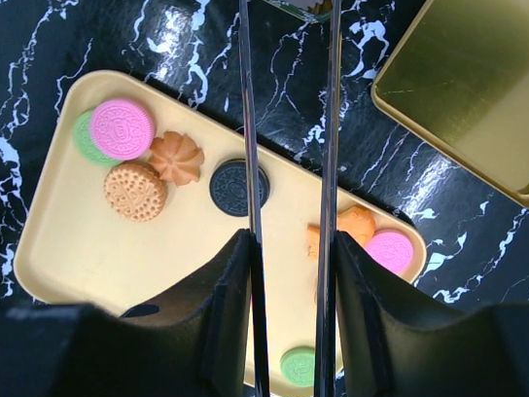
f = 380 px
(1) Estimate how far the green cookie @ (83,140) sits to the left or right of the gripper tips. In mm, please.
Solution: 159 millimeters to the left, roughly.
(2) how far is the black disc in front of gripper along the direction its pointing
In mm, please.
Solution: About 110 millimeters.
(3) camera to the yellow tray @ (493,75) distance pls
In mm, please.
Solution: 278 millimeters or so.
